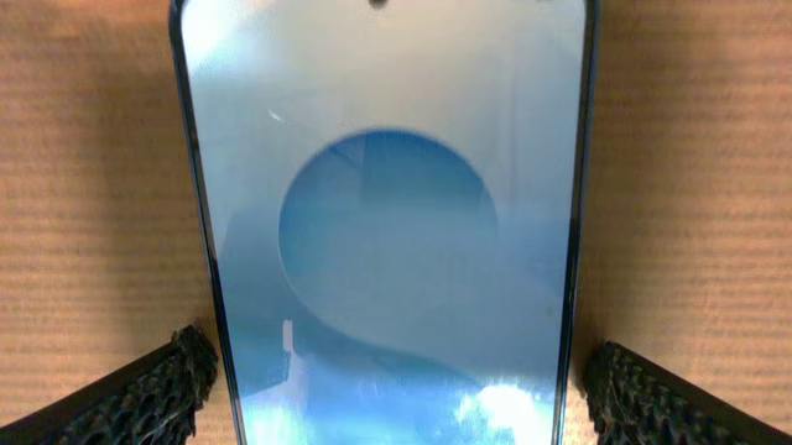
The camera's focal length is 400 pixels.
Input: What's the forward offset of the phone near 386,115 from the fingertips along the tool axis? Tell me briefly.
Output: Roughly 1.0 cm.
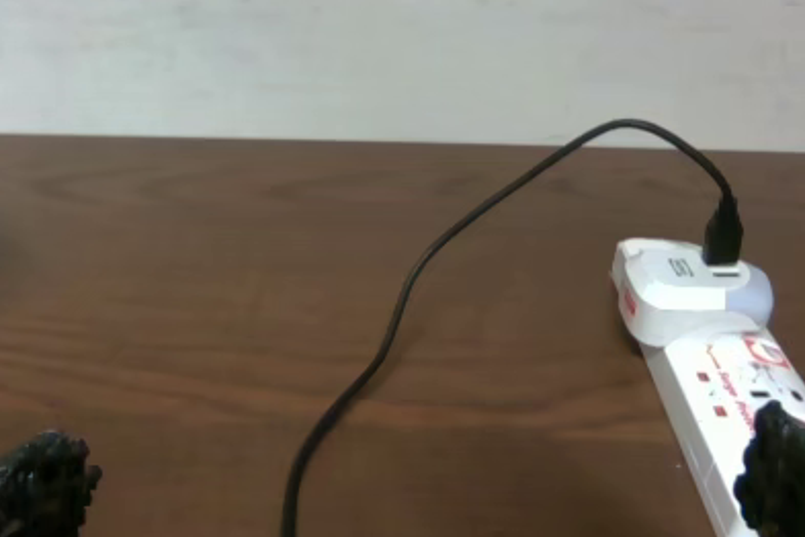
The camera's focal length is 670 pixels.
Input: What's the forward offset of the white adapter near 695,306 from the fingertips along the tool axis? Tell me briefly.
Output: Roughly 21.2 cm.
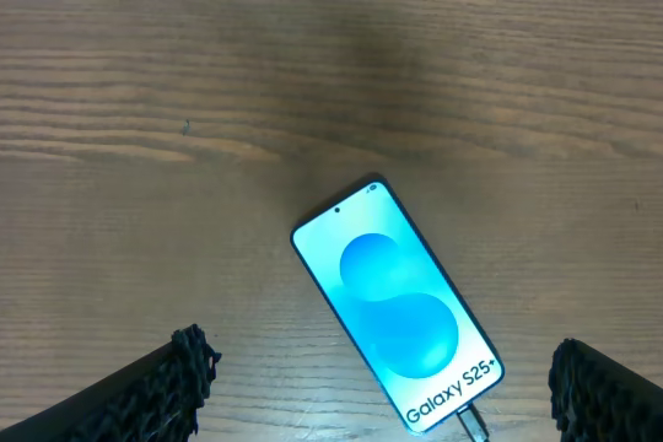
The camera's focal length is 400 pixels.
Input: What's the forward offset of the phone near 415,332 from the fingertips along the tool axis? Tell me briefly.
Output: Roughly 13.0 cm.
